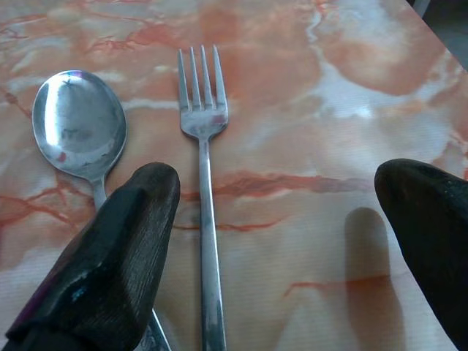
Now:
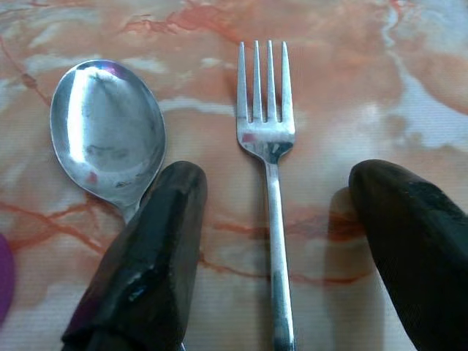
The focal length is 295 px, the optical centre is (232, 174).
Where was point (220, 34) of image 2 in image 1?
[170, 45]
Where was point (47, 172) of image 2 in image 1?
[25, 167]
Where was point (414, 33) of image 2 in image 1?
[335, 29]
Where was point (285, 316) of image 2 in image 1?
[213, 254]
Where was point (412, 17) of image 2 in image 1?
[333, 16]
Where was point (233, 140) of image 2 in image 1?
[177, 128]
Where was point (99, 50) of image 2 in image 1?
[69, 67]
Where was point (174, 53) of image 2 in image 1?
[131, 65]
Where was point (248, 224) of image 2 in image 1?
[187, 190]
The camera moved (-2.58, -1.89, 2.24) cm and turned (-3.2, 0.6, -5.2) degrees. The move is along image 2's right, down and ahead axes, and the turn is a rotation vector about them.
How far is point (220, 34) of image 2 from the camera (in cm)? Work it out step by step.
In image 1: (170, 45)
Lens distortion: small
Without the rotation = (170, 45) rotated by (3.2, -0.6, 5.2) degrees = (178, 19)
Parallax in x = 178 - 220 = -42 px
Pixels from centre = 178 - 232 = -54 px
Depth = (focal length × move right - pixels from centre × move ahead) / parallax = (295 × (-2.58) - (-54) × 2.24) / (-42) = (-761.1 - (-120.96)) / (-42) = -640.14 / (-42) = 15.2 cm
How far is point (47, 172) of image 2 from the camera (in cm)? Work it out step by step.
In image 1: (25, 167)
Lens distortion: small
Without the rotation = (25, 167) rotated by (3.2, -0.6, 5.2) degrees = (22, 131)
Parallax in y = 131 - 172 = -41 px
Pixels from centre = 131 - 174 = -43 px
Depth = (focal length × move down - pixels from centre × move ahead) / parallax = (295 × (-1.89) - (-43) × 2.24) / (-41) = (-557.55 - (-96.32)) / (-41) = -461.23 / (-41) = 11.2 cm
